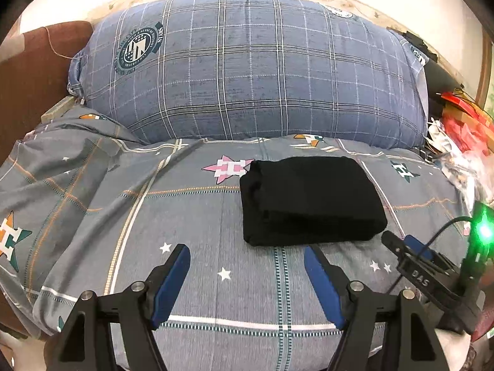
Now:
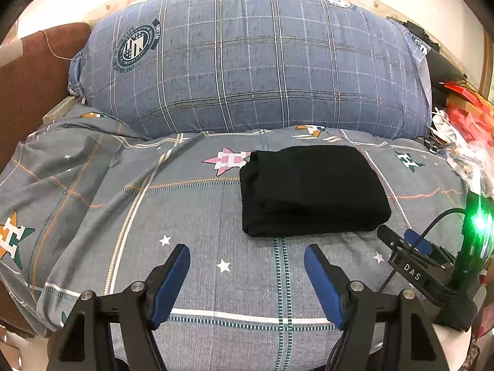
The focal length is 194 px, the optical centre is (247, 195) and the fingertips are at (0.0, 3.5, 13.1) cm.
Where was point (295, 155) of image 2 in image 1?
[296, 165]
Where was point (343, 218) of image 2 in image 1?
[341, 228]
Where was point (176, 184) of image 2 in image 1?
[176, 191]
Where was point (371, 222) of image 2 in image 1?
[368, 231]
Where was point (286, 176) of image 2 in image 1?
[289, 187]
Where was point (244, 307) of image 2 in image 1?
[245, 314]
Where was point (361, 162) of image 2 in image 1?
[359, 173]
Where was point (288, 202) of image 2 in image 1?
[289, 211]
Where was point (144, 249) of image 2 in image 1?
[144, 257]
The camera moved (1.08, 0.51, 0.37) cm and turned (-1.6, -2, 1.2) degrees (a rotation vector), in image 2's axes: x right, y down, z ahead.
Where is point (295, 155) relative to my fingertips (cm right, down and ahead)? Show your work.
Same point in image 1: (296, 165)
Lens distortion: small
Without the rotation = (296, 165) rotated by (1.6, 2, -1.2) degrees = (303, 158)
Shift in x = 303 - 295 = 8 px, too small to triangulate
Depth ≈ 25.3 cm
Right of the camera ≈ 6.5 cm
Down from the camera ≈ -5.4 cm
From the fingertips = (right, down, depth) - fingertips = (6.5, -5.4, 25.3) - (0.0, 3.5, 13.1) = (6.5, -8.9, 12.2) cm
Between the fingers? no
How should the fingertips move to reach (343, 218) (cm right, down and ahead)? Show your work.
Same point in image 1: (341, 228)
Lens distortion: small
Without the rotation = (341, 228) rotated by (1.6, 2, -1.2) degrees = (350, 221)
Shift in x = 350 - 343 = 7 px, too small to triangulate
Depth ≈ 22.2 cm
Right of the camera ≈ 12.2 cm
Down from the camera ≈ 2.9 cm
From the fingertips = (right, down, depth) - fingertips = (12.2, 2.9, 22.2) - (0.0, 3.5, 13.1) = (12.2, -0.6, 9.1) cm
Between the fingers? no
